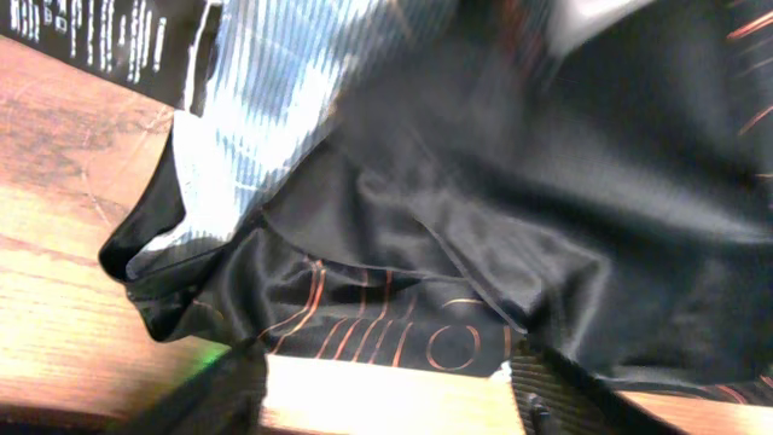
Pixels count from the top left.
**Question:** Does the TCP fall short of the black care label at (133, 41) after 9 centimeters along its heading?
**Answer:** No.

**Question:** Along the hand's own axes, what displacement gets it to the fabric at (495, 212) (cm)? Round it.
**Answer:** 4 centimeters to the right / 1 centimeter up / 6 centimeters forward.

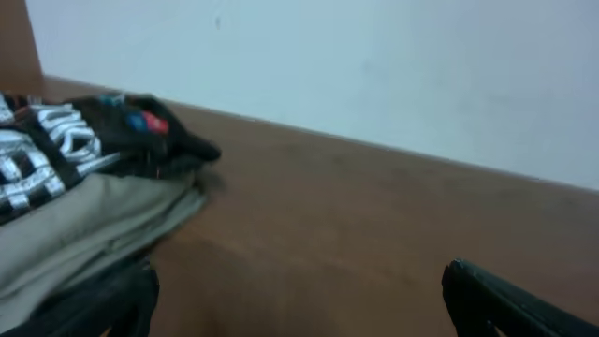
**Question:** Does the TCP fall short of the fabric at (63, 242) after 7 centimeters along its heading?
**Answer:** Yes.

